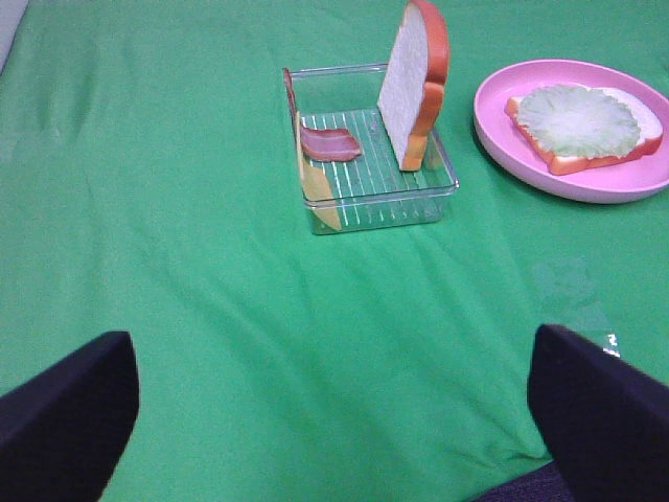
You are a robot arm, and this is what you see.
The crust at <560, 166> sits 0.44 metres from the gripper's fingertips.
